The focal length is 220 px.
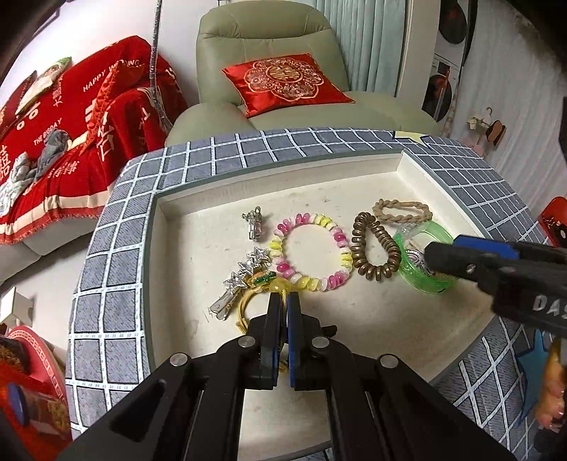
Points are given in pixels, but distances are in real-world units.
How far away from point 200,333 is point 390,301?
138mm

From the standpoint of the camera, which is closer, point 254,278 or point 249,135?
point 254,278

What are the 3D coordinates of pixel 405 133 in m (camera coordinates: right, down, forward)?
(0.243, -0.220, 0.355)

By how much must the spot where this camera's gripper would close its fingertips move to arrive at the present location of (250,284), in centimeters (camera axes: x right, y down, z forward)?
(-2.5, -0.6, 2.0)

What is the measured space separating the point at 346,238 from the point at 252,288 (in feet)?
0.274

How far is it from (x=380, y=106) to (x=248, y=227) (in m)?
0.835

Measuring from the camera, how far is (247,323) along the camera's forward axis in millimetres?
137

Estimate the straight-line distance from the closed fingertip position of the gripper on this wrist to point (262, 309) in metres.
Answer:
0.023

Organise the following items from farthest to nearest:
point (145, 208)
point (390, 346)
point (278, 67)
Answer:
point (278, 67) > point (145, 208) > point (390, 346)

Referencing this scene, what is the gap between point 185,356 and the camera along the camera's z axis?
65 millimetres

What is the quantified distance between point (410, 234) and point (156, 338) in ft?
0.721

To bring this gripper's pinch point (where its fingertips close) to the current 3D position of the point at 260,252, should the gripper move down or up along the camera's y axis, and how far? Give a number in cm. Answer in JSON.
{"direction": "up", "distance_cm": 2.7}

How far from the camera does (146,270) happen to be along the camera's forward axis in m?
0.127

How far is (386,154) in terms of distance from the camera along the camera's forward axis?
229 millimetres

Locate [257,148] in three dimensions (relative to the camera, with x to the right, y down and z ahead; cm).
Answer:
(-4.1, -13.5, 29.1)

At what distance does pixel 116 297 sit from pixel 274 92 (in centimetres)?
76.4

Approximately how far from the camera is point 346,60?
0.901 meters

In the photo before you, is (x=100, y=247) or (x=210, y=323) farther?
(x=100, y=247)

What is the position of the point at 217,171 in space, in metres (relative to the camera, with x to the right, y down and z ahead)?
(-0.085, -0.087, 0.251)

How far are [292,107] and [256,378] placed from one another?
0.771 m

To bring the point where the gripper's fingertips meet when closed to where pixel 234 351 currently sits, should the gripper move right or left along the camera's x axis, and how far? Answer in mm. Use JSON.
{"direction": "left", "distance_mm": 19}

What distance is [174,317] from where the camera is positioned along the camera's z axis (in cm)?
13.5

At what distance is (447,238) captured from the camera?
17.1cm

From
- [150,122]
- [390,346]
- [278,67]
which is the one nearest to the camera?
[390,346]

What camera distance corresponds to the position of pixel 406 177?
24.1 centimetres

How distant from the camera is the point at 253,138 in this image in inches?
12.08

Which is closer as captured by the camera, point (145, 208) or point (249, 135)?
point (145, 208)
